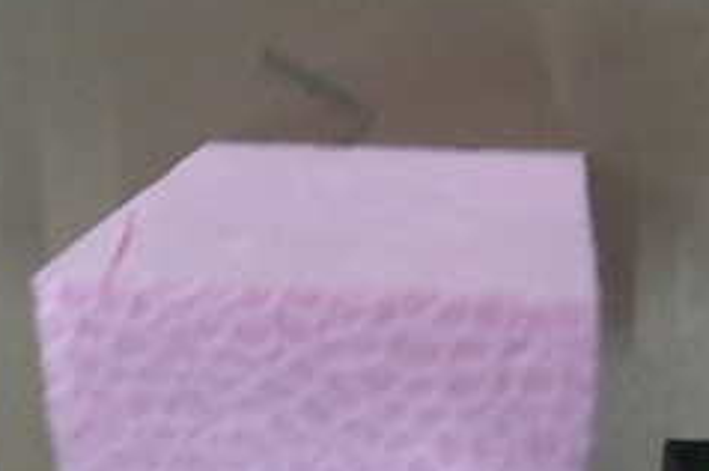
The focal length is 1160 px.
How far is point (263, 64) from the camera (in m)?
0.181
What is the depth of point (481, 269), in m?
0.124
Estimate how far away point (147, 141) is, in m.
0.186
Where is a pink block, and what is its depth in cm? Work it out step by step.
Location: (320, 353)
Endpoints: (58, 457), (585, 457)
Size in pixels = 585 - 58 = 527 px
True size ≈ 5.6 cm
Distance from the camera = focal length * true size / size in pixels = 1160 * 5.6 / 527 = 12.3 cm
